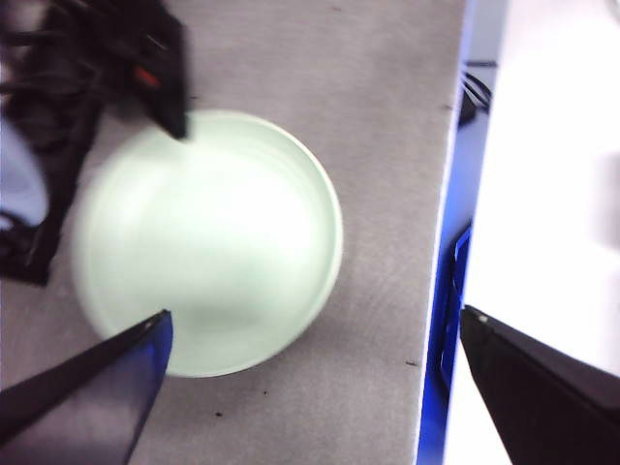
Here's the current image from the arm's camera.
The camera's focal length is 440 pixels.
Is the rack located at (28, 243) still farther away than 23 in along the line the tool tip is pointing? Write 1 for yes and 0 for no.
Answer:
0
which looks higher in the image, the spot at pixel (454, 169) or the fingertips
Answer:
the spot at pixel (454, 169)
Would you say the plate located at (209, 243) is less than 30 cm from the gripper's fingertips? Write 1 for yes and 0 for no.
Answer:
1
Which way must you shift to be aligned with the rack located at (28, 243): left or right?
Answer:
left
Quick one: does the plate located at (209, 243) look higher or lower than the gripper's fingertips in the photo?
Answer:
higher
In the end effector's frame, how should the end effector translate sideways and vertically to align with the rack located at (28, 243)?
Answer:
left: 10.8 in, then down: 3.3 in
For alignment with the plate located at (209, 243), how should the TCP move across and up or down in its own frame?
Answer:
left: 3.4 in, then down: 2.4 in
